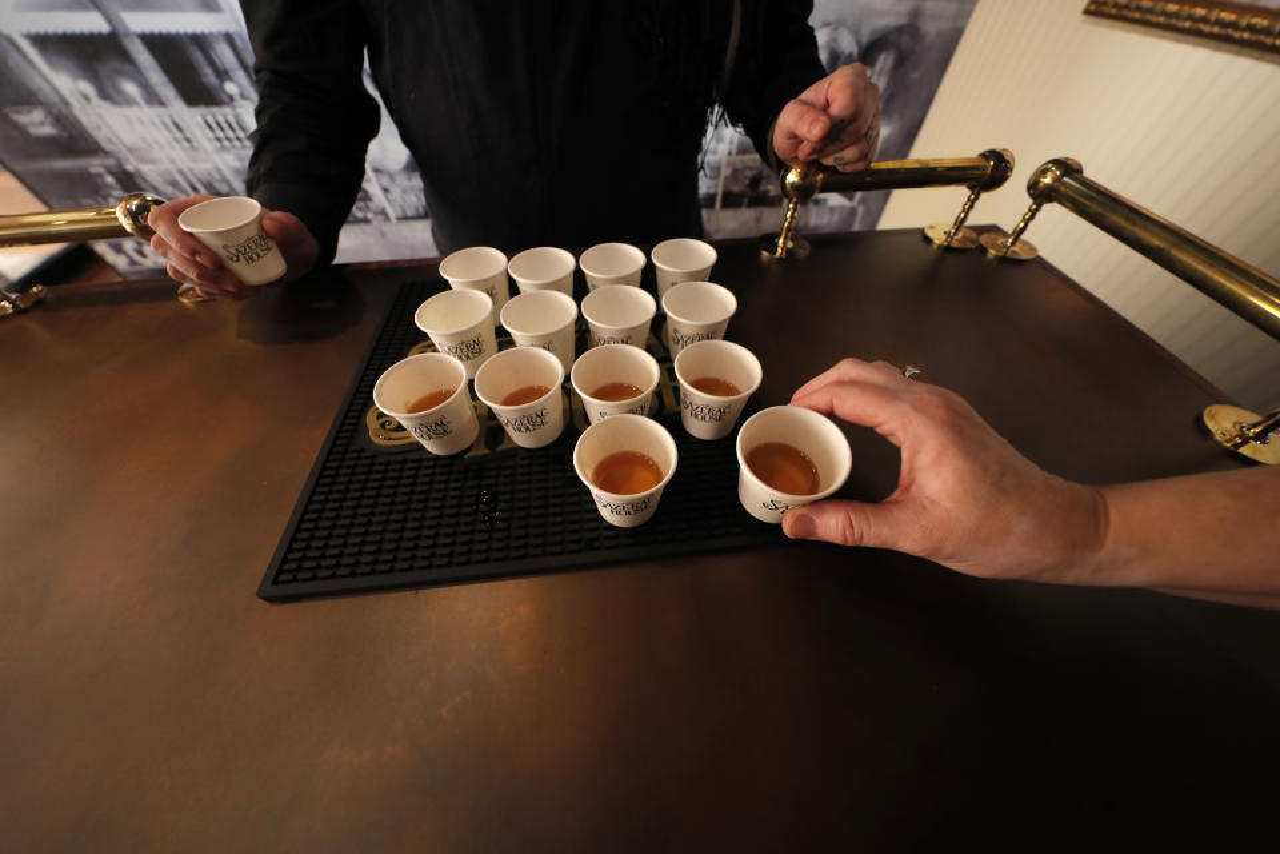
The surface at <479, 723> closer than 10 cm to the lens?
Options: No | Yes
-> No
Straight-line distance, the surface at <479, 723> to the black rubber bar mat at <486, 497>?
Options: 7.6 cm | 12.5 cm
-> 12.5 cm
Along the viewing direction, how far away is the white paper cup at <615, 443>?
Options: 57.8 cm | 20.5 cm | 97.2 cm | 34.4 cm
-> 34.4 cm
Need depth of the black rubber bar mat from the camera.
Options: 58.9 cm | 33.3 cm
-> 33.3 cm
I'm trying to tell which is farther from the camera, the surface at <1122, 683> or the empty cup at <460, 326>.
Options: the surface at <1122, 683> | the empty cup at <460, 326>
-> the empty cup at <460, 326>
